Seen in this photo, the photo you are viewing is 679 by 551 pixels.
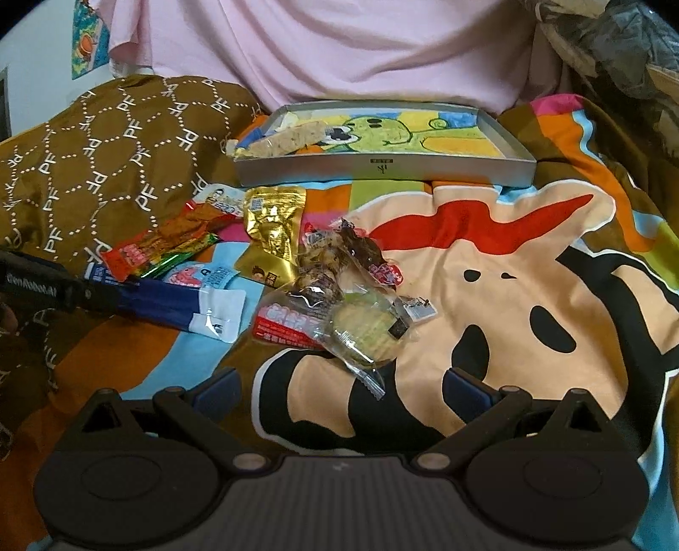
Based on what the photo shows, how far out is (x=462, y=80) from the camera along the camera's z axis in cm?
44.1

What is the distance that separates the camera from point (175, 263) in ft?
0.912

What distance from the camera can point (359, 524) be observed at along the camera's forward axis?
40mm

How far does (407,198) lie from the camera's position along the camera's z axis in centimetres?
30.8

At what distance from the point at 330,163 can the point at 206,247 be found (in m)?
0.157

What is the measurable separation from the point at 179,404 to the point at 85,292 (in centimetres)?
14.2

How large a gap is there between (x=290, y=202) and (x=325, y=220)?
0.040m

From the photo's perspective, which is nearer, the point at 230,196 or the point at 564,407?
the point at 564,407

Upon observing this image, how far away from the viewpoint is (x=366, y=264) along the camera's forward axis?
25.5 cm

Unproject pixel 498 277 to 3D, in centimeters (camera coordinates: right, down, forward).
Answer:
(12.7, -1.4, 23.4)

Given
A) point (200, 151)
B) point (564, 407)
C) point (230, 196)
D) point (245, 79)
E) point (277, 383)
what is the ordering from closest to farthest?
point (564, 407)
point (277, 383)
point (230, 196)
point (200, 151)
point (245, 79)

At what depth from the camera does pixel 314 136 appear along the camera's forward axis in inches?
15.18

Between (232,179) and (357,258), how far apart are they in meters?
0.245

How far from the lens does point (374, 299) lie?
0.729 feet

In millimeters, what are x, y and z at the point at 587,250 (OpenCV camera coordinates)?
(195, -35, 191)

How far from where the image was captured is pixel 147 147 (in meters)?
0.334

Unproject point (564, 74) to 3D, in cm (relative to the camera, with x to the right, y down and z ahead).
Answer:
(42.3, -41.9, 37.2)

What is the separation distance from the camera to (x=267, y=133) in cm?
41.7

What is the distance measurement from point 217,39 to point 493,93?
512mm

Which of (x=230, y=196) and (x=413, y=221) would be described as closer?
(x=413, y=221)

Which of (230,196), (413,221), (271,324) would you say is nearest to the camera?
(271,324)

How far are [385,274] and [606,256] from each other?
0.602ft

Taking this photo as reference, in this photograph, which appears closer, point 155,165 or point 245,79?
point 155,165
